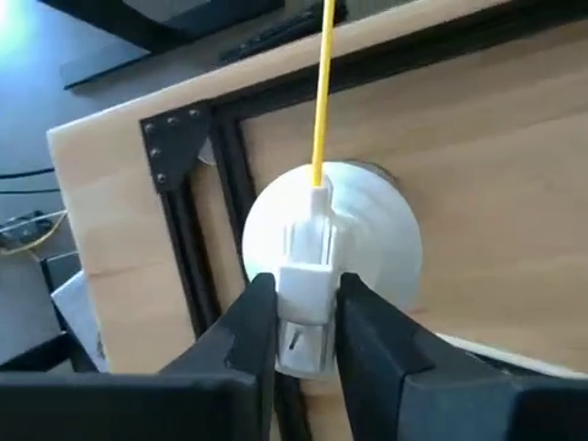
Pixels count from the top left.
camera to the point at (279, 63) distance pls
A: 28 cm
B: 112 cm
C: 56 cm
A
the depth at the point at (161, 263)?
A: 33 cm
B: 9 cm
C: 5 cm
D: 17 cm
A
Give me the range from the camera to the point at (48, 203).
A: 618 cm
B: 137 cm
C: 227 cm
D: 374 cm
B
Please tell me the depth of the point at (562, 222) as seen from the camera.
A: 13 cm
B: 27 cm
B
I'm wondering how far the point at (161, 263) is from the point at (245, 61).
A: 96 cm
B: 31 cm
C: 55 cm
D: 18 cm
D
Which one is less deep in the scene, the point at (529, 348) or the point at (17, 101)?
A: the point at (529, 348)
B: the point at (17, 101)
A
